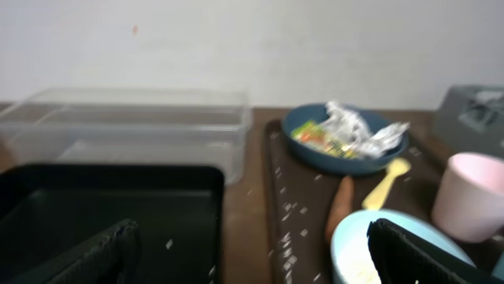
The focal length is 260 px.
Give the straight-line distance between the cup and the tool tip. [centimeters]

30 centimeters

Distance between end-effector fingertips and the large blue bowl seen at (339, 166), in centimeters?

30 centimeters

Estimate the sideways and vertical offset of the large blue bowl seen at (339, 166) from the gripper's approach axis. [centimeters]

right by 12 centimeters / down by 12 centimeters

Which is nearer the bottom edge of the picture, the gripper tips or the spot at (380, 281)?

the spot at (380, 281)

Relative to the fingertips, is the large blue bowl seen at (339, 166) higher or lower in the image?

higher

